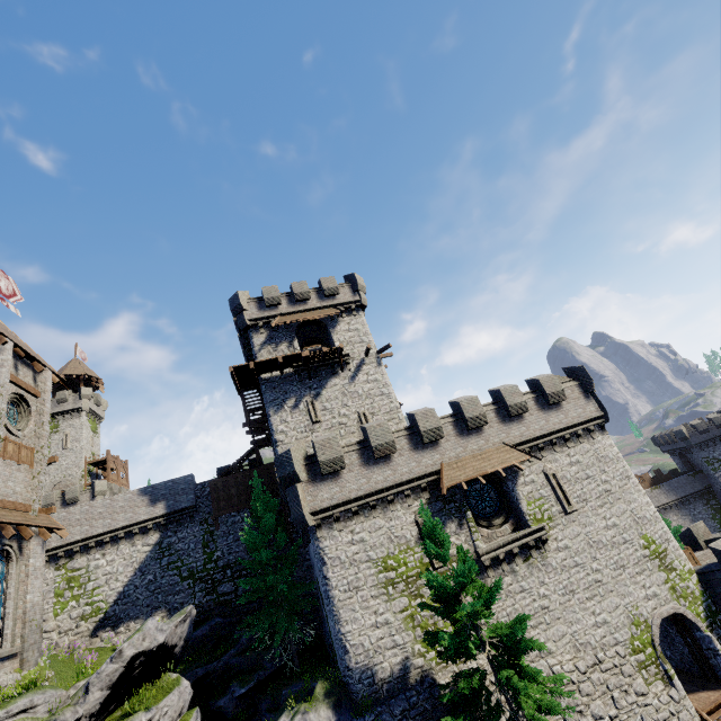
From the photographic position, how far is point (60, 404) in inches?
2096

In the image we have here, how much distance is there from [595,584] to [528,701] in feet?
29.8

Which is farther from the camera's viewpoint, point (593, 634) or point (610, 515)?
point (610, 515)

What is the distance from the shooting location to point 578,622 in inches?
706

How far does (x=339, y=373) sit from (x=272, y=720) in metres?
20.0

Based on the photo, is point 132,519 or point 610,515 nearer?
point 610,515

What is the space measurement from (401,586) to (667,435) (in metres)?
66.4

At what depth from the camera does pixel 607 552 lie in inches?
777

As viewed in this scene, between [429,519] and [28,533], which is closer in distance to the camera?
[429,519]

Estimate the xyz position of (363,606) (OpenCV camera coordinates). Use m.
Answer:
(0.13, 11.58, 16.95)

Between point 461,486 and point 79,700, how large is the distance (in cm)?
1894

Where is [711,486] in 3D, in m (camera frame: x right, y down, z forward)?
(55.06, 19.71, 56.56)

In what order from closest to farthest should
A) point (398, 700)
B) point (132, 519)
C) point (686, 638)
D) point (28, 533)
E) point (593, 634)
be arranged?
point (398, 700) < point (28, 533) < point (593, 634) < point (686, 638) < point (132, 519)

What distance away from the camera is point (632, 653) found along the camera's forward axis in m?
17.6

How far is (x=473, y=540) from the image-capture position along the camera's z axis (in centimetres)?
1894

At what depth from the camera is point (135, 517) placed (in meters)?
28.3

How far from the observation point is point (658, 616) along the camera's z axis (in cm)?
1845

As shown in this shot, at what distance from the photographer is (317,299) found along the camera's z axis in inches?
1228

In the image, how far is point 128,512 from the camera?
2838 cm

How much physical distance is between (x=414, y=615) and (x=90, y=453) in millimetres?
55175

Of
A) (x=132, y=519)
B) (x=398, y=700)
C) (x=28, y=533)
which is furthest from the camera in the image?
(x=132, y=519)

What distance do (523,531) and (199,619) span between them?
77.2 feet

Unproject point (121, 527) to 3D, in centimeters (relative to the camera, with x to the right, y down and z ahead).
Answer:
(-1846, 1290, 2780)
